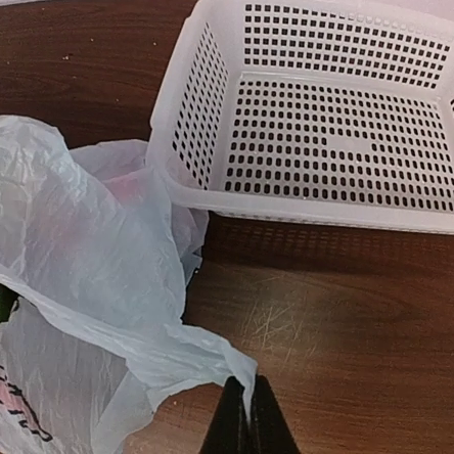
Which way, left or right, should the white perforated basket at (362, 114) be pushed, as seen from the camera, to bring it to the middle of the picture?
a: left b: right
a

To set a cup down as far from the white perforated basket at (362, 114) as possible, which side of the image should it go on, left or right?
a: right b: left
b

